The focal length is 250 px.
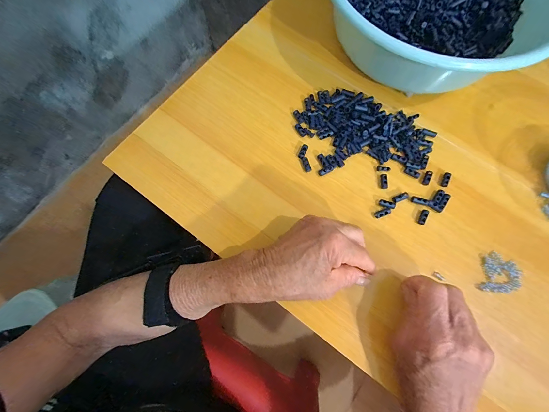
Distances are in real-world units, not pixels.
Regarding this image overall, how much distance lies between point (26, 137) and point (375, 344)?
0.937m

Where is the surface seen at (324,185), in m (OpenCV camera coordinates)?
(0.064, -0.026, 0.315)

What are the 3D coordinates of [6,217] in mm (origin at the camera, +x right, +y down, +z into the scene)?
(-854, 37, 786)

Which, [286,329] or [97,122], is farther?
[97,122]

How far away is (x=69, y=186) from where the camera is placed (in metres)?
0.878

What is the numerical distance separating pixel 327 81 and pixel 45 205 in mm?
1025

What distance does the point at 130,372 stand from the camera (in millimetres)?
325

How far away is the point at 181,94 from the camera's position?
346mm

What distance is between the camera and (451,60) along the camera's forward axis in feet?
0.888

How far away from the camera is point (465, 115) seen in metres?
0.340

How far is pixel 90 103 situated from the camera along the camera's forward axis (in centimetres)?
75.5

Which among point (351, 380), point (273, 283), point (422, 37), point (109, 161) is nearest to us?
point (273, 283)

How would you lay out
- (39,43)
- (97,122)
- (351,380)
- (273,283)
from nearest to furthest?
(273,283)
(39,43)
(351,380)
(97,122)

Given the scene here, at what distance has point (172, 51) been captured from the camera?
0.851 m

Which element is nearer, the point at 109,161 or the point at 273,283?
the point at 273,283

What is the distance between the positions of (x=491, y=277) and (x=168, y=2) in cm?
101.5

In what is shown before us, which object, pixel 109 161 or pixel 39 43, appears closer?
pixel 109 161

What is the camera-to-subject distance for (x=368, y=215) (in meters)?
0.305

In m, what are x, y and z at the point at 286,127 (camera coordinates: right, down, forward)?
(0.017, -0.107, 0.334)

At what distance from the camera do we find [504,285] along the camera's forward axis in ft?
0.909

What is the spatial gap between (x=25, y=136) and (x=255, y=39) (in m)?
0.705

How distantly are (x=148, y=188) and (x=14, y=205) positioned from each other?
821mm

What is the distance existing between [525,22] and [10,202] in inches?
49.63
